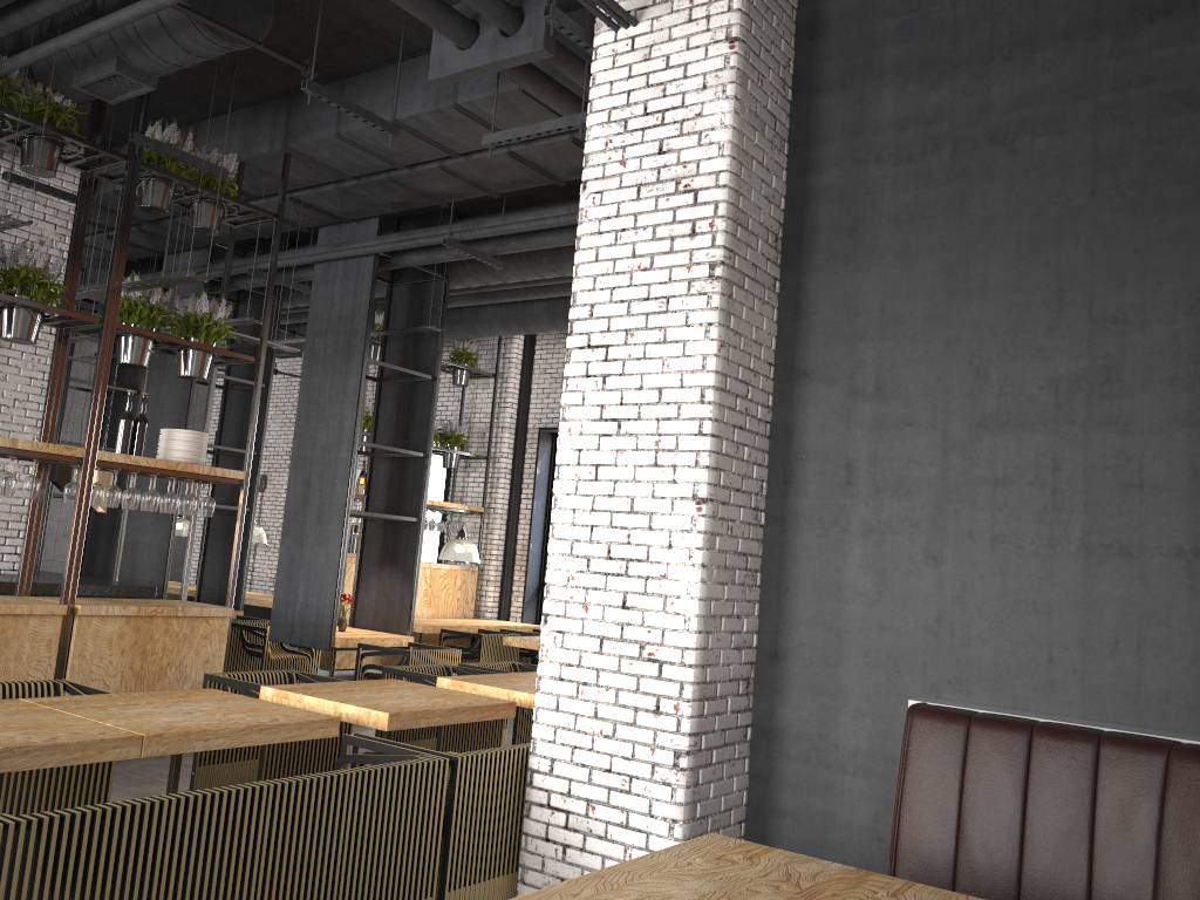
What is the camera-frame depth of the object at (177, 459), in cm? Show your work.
Edges: (155, 458), (205, 459)
Actual size parallel to the image plane ~ 36.2 cm
Apparent size = sqrt((205 - 155)**2 + (459 - 458)**2) = 50 px
Focal length ~ 1040 px
Depth = focal length * actual size / apparent size = 1040 * 36.2 / 50 = 753.0 cm
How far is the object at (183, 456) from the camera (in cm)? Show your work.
Edges: (156, 457), (205, 457)
Actual size parallel to the image plane ~ 35.8 cm
Apparent size = 205 - 156 = 49 px
Depth = focal length * actual size / apparent size = 1040 * 35.8 / 49 = 759.8 cm
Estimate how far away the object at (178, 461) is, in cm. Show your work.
Edges: (155, 458), (204, 460)
Actual size parallel to the image plane ~ 36.1 cm
Apparent size = sqrt((204 - 155)**2 + (460 - 458)**2) = 49 px
Depth = focal length * actual size / apparent size = 1040 * 36.1 / 49 = 766.2 cm
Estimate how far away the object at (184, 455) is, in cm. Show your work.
Edges: (156, 456), (205, 456)
Actual size parallel to the image plane ~ 36.0 cm
Apparent size = 205 - 156 = 49 px
Depth = focal length * actual size / apparent size = 1040 * 36.0 / 49 = 764.1 cm
